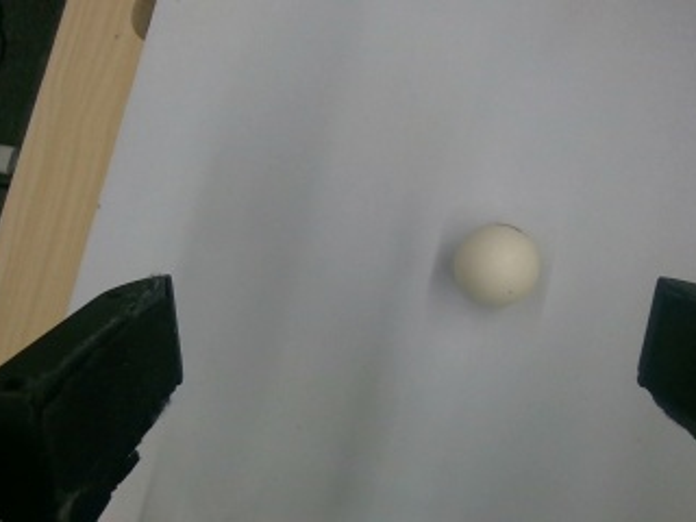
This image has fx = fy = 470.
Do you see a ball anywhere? yep
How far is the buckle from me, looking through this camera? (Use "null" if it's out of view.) null
